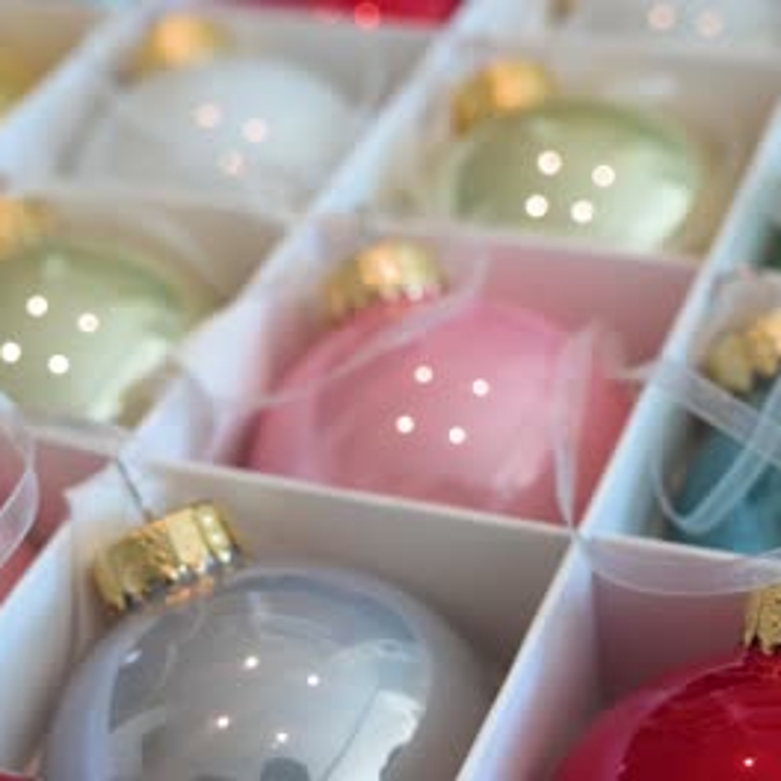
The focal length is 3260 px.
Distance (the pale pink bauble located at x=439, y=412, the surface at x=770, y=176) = 9.7 centimeters
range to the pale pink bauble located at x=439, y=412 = 50.8 centimeters
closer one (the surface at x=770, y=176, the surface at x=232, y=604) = the surface at x=232, y=604
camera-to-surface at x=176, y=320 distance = 55.1 centimeters
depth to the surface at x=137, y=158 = 60.4 centimeters
